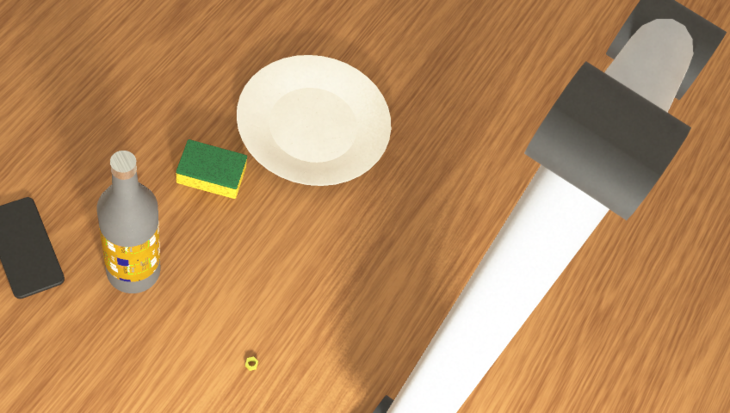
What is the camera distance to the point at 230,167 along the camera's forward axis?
59.84 inches

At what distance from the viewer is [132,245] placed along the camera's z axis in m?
1.307

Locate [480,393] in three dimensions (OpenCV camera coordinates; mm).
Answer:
(165, 266, 1450)

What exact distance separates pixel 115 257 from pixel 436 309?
1.542 feet

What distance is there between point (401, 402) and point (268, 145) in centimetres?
56.1

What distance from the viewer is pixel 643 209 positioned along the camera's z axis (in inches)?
64.72

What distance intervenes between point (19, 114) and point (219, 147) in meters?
0.309

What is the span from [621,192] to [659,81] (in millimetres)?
162

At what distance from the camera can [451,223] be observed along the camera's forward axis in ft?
5.167

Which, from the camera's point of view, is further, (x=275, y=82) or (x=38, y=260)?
(x=275, y=82)

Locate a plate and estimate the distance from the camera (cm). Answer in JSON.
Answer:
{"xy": [313, 120], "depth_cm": 162.0}

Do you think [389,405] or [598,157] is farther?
[389,405]

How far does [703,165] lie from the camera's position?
1.705m

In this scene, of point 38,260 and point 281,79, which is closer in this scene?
point 38,260

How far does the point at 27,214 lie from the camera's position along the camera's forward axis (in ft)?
4.793

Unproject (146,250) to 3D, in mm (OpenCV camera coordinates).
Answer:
(-287, 58, 1339)

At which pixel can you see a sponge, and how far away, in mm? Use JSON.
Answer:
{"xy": [211, 169], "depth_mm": 1513}

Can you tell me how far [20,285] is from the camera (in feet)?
4.624

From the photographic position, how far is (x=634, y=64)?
2.911 ft
